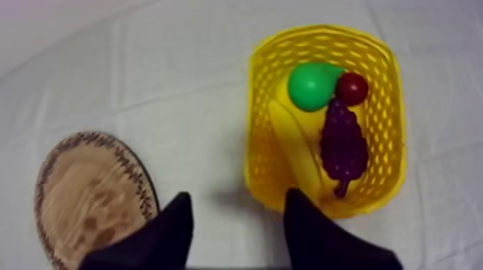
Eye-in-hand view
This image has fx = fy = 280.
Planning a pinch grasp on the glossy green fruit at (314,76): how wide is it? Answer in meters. Somewhere near 0.061 m.
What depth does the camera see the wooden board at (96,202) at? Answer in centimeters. Estimated at 42.0 cm.
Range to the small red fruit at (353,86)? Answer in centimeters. 34.6 cm or so.
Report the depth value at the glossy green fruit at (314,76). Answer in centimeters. Roughly 34.2 cm from the viewpoint.
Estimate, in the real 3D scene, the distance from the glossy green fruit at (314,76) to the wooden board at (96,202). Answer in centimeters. It comes to 40.1 cm.
